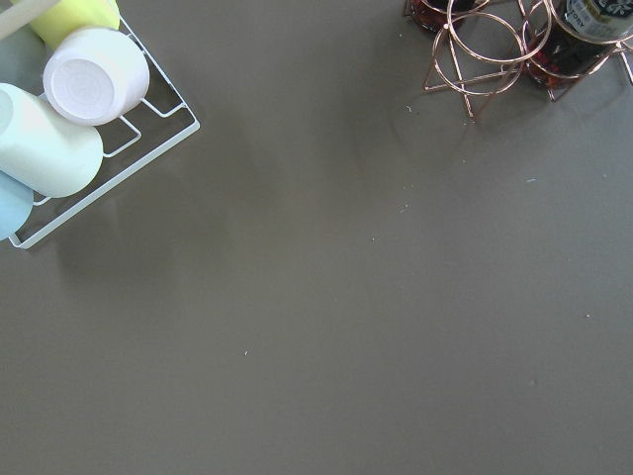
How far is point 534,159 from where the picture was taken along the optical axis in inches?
18.73

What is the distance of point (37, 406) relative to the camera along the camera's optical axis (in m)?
0.449

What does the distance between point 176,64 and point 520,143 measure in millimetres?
378

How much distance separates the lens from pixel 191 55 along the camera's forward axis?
1.657 ft

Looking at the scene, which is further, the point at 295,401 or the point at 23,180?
the point at 295,401

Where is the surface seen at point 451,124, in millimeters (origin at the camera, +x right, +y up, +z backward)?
(142, 122, -484)

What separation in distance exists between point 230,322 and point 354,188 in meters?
0.184

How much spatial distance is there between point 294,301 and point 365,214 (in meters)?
0.114

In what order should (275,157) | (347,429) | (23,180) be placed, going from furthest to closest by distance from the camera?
(275,157)
(347,429)
(23,180)

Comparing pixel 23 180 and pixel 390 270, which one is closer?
pixel 23 180

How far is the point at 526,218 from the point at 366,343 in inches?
8.11

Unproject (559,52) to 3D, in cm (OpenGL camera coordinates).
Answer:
(22.4, 17.3, -42.4)

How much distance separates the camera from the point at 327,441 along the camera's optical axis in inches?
17.19

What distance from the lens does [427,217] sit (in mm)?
469

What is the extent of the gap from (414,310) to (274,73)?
29.1 centimetres

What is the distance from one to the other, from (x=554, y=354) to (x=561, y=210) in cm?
14.4

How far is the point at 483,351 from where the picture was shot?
446 millimetres

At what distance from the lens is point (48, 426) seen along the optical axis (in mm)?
446

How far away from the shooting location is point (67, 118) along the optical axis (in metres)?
0.356

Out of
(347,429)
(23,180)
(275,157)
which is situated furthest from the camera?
(275,157)

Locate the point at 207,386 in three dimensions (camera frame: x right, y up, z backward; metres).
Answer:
(-0.107, -0.142, -0.448)

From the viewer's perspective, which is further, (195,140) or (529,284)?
(195,140)

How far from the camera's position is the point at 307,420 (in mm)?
440
